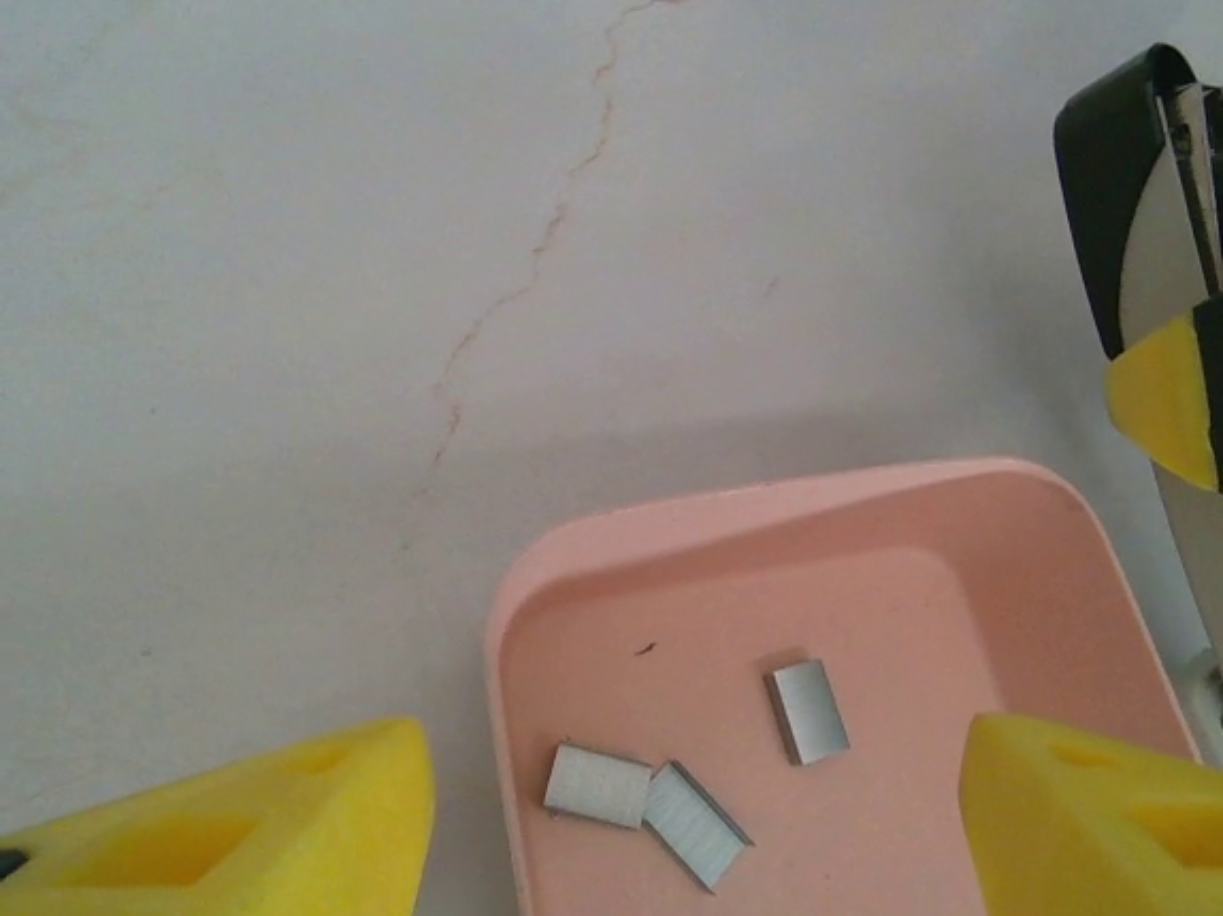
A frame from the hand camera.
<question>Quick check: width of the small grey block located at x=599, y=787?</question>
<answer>1.2 centimeters.</answer>
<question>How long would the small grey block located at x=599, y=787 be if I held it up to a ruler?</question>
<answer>2.0 centimeters.</answer>
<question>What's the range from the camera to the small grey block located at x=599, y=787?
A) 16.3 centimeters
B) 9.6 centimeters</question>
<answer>A</answer>
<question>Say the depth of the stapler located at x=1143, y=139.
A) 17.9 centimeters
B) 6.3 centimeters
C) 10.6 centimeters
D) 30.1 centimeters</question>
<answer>A</answer>
